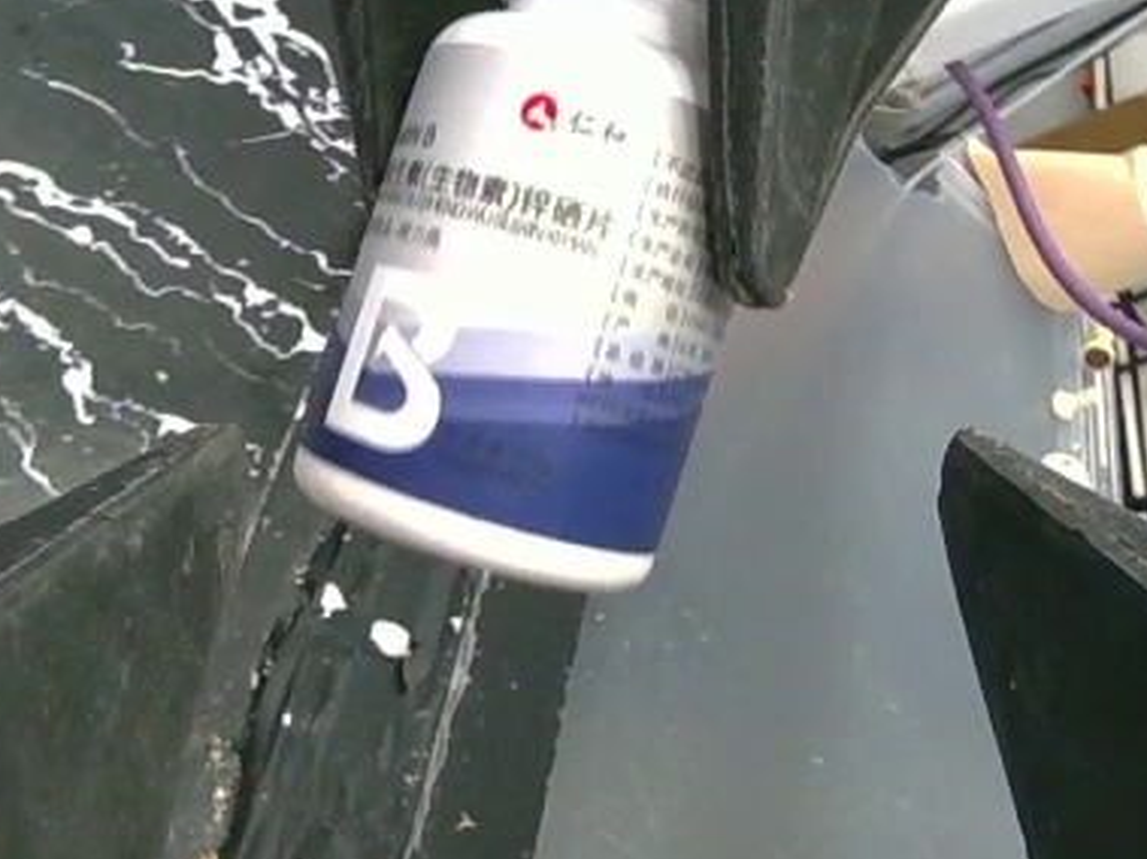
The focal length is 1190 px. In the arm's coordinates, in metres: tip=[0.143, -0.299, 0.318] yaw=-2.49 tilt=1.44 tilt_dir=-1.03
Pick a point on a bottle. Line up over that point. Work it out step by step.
Bottle: at (512, 385)
Where the gripper would land: (592, 456)
Gap right in the picture ≈ -0.015 m
Gap up in the picture ≈ 0.003 m
Picture right, in the arm's axes = (cos(yaw), sin(yaw)) = (cos(-2.49), sin(-2.49)) = (-0.795, -0.606)
Picture up, in the arm's axes = (-sin(yaw), cos(yaw)) = (0.606, -0.795)
Move = gap right × picture right + gap up × picture up = -0.015 × (-0.795, -0.606) + 0.003 × (0.606, -0.795) = (0.014, 0.007) m
Goal = tip + move = (0.143, -0.299) + (0.014, 0.007) = (0.157, -0.292) m
Distance to move = √(0.014² + 0.007²) = 0.016 m
Lined up already (within 0.02 m)? 0.016 < 0.02, so yes
